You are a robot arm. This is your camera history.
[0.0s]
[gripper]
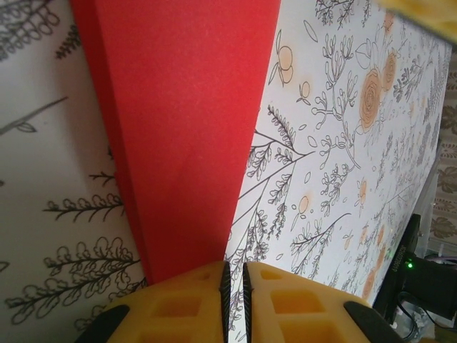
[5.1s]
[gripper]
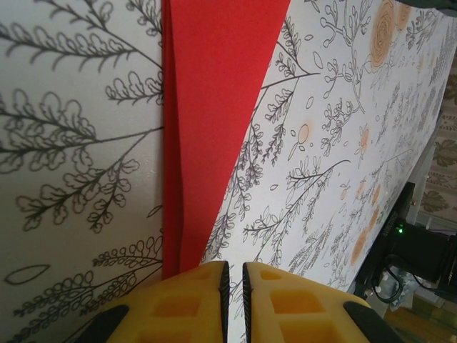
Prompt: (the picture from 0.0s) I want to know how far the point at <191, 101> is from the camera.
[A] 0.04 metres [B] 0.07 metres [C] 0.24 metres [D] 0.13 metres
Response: B

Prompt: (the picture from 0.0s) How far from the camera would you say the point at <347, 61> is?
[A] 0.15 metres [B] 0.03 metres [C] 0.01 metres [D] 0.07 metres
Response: A

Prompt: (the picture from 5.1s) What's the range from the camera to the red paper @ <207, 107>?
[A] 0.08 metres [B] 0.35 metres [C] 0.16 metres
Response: A

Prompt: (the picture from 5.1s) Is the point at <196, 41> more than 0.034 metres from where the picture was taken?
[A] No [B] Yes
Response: B

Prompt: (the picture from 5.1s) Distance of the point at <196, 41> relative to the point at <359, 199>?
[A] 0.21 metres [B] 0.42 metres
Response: A

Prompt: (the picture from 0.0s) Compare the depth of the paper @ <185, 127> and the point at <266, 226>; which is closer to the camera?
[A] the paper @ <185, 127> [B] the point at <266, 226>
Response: A

